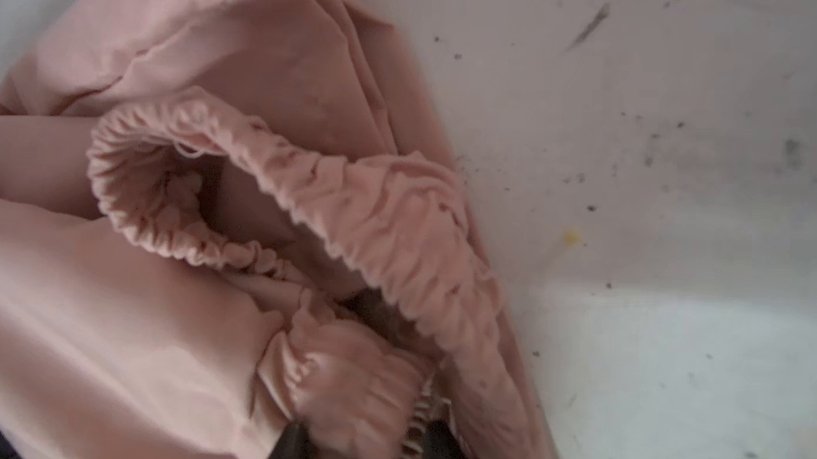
Q: the pink cloth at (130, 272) less than 6 inches from the end effector fingertips
A: yes
